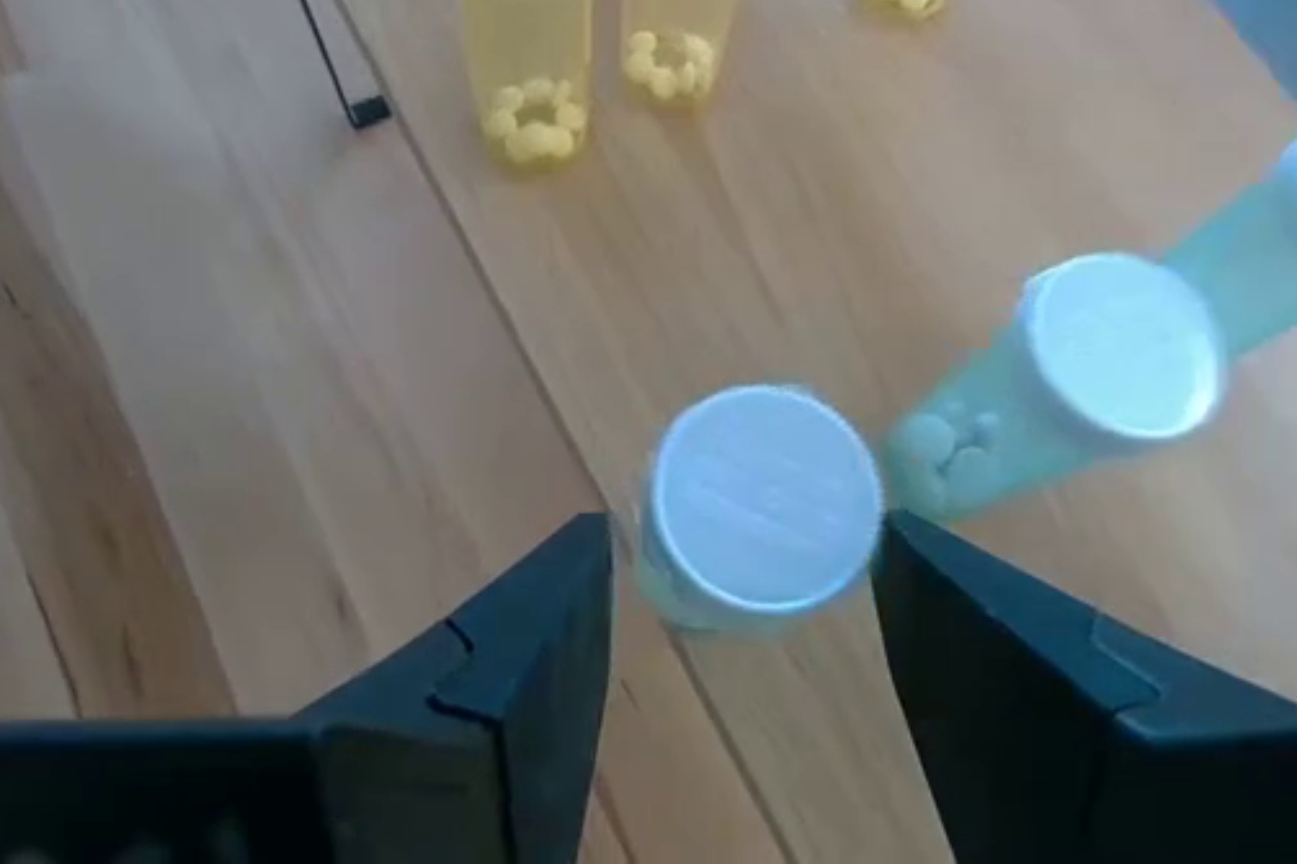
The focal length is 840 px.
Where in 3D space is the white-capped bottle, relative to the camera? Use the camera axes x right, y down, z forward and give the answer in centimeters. (0.9, 1.2, 9.1)
